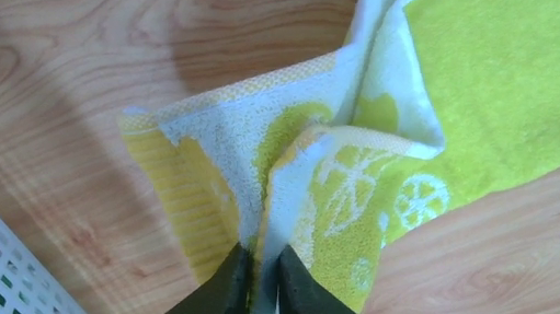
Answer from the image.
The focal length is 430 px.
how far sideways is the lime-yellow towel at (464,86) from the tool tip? Something like 96 millimetres right.
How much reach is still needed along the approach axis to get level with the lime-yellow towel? 92 millimetres along the approach axis.
